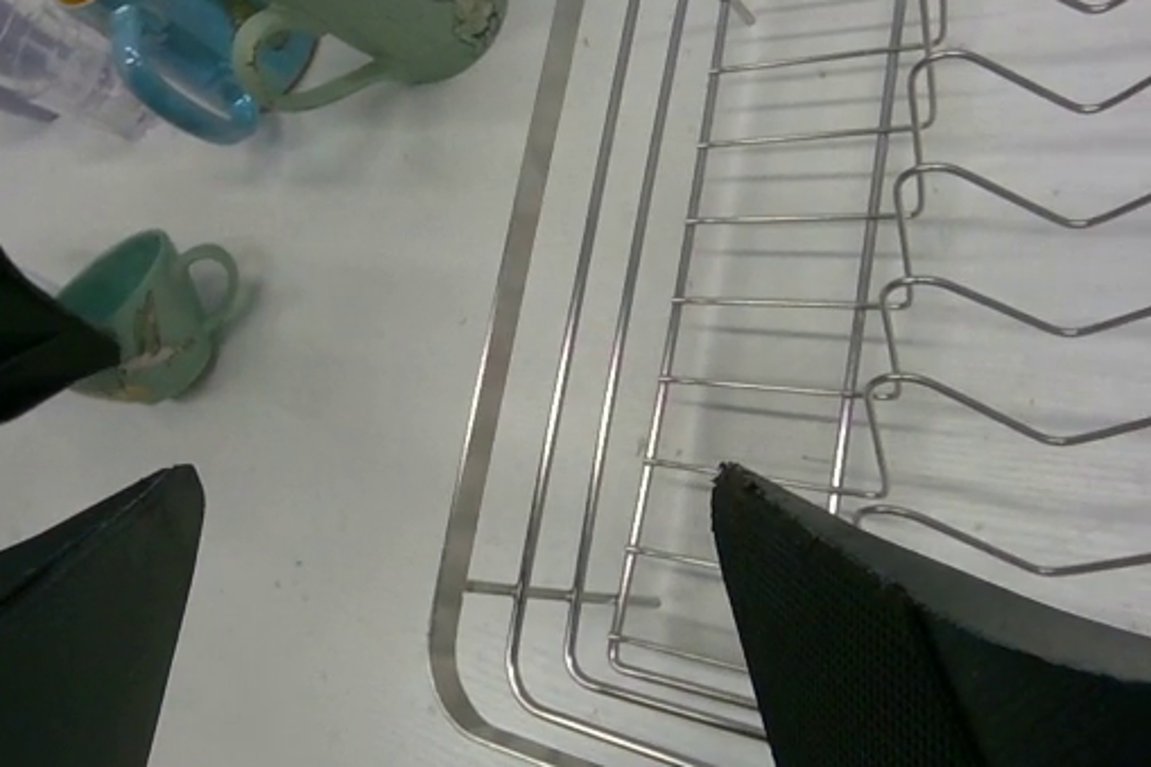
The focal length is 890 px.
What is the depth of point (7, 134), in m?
0.649
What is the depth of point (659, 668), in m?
0.314
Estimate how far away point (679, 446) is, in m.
0.329
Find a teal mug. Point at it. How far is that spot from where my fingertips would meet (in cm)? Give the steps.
Where the fingertips would meet: pixel (450, 472), depth ≈ 14.9 cm
Teal mug: pixel (136, 292), depth ≈ 41.6 cm
Forward = object depth − fingertip depth = 41.6 − 14.9 = 26.7 cm
Right of the fingertips ≈ -15.0 cm
Down from the fingertips ≈ -5.2 cm
Total distance = √(forward² + right² + down²) = √(26.7² + (-15.0)² + (-5.2)²) = 31.1 cm
